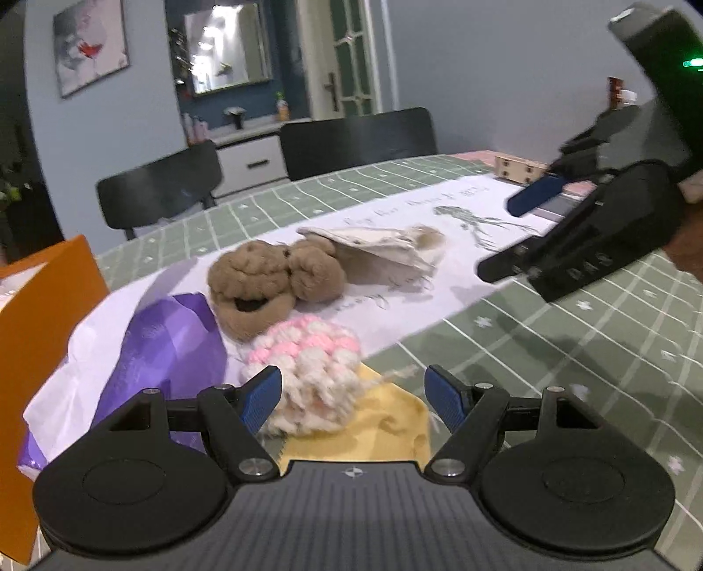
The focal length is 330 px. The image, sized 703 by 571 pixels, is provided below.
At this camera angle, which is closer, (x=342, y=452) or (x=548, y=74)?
(x=342, y=452)

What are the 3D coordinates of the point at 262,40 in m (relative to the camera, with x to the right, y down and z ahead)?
(-0.665, -1.816, 1.781)

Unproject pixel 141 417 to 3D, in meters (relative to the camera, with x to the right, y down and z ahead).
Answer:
(-0.062, 0.036, 0.076)

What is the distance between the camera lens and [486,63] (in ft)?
2.272

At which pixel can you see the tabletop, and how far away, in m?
(571,351), 0.213 m

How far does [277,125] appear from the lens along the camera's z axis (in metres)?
1.775

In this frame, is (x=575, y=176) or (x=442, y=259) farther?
(x=442, y=259)

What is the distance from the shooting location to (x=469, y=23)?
2.145 ft

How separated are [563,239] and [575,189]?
0.566m

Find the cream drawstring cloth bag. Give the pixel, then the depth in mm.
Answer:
(377, 250), 302 mm

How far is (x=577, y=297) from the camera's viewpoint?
0.267 meters

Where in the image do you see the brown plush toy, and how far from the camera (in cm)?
(273, 276), 29.0 cm

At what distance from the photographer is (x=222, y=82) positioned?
1.802m

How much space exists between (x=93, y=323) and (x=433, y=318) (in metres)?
0.242

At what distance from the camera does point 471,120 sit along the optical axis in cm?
86.0

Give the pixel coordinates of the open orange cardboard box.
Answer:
(39, 316)

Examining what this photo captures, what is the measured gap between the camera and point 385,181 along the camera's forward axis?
60.7 cm

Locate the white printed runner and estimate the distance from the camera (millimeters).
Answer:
[439, 289], 301 millimeters

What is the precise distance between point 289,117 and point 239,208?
6.035 feet

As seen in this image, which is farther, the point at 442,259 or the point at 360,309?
the point at 442,259

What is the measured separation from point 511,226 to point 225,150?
1.758 m

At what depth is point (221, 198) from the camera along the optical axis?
179.4cm

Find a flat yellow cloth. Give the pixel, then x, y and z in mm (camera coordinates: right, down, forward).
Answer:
(387, 426), at (19, 78, 184)
